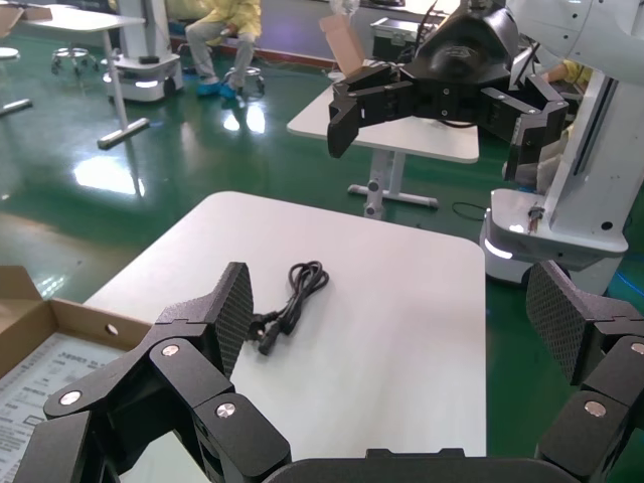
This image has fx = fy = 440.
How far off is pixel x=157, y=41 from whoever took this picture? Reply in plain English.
The camera sees pixel x=157, y=41 at a depth of 359.6 cm.
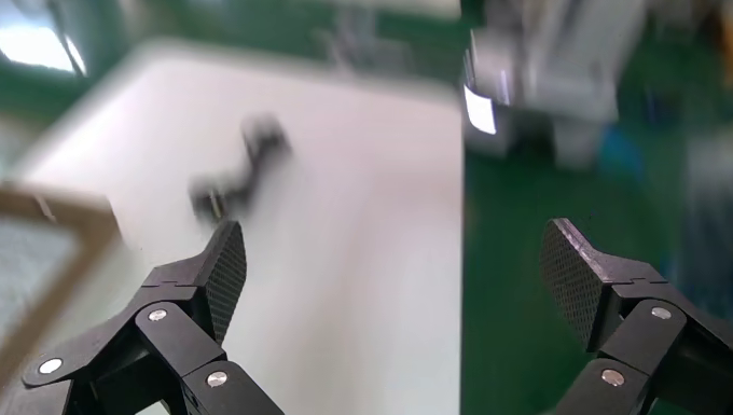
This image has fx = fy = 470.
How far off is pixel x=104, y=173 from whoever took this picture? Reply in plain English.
The camera sees pixel x=104, y=173 at a depth of 55.8 cm.
